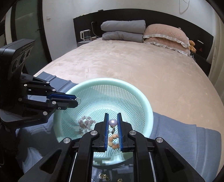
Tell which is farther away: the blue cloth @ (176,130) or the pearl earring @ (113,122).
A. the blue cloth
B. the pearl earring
A
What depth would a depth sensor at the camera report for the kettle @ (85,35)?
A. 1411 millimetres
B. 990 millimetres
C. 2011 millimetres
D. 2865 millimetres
A
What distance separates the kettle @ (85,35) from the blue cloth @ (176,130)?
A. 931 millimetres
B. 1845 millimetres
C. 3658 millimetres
B
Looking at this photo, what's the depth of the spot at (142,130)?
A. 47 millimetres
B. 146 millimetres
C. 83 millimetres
B
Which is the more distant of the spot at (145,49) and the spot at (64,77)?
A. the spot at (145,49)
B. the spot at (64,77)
A
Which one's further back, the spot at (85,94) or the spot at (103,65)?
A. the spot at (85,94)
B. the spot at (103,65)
B
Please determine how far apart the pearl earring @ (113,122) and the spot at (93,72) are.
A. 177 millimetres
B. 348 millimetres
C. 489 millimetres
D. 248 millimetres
B
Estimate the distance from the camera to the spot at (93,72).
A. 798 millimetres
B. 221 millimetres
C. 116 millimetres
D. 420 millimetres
D
